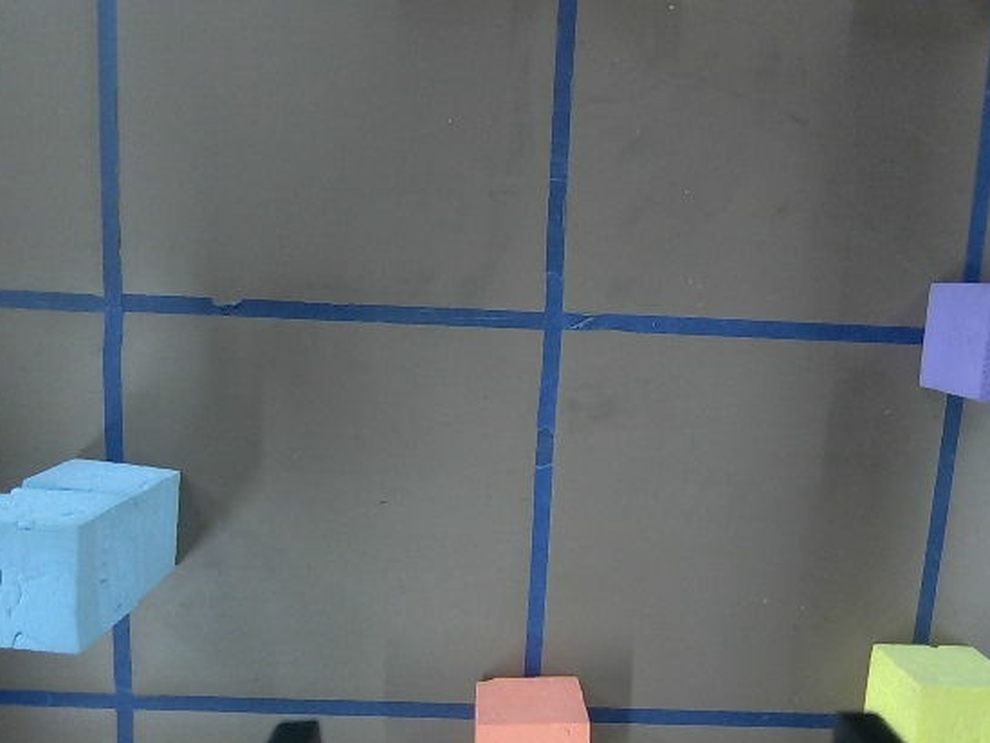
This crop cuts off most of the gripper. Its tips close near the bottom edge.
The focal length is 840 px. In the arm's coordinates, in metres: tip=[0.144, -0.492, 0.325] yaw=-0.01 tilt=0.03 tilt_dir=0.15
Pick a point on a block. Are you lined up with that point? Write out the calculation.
Block: pixel (953, 704)
Going straight down, the gripper lands at: (516, 472)
Gap right in the picture ≈ 0.235 m
Gap up in the picture ≈ -0.127 m
Picture right, in the arm's axes = (cos(yaw), sin(yaw)) = (cos(-0.01), sin(-0.01)) = (1.000, -0.010)
Picture up, in the arm's axes = (-sin(yaw), cos(yaw)) = (0.010, 1.000)
Move = gap right × picture right + gap up × picture up = 0.235 × (1.000, -0.010) + (-0.127) × (0.010, 1.000) = (0.234, -0.129) m
New position = tip + move = (0.144, -0.492) + (0.234, -0.129) = (0.378, -0.621) m
Length of the move = √(0.234² + (-0.129)²) = 0.267 m
Lined up (within 0.02 m)? 0.267 ≥ 0.02, so no
